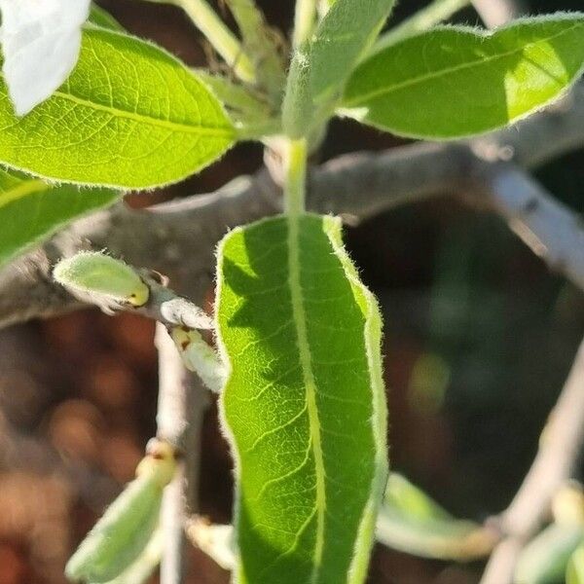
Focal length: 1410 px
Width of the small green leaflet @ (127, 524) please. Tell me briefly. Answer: Somewhere near 7 mm.
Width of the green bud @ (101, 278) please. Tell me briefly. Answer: Somewhere near 4 mm.
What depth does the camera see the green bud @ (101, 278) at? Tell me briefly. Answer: Approximately 147 mm.
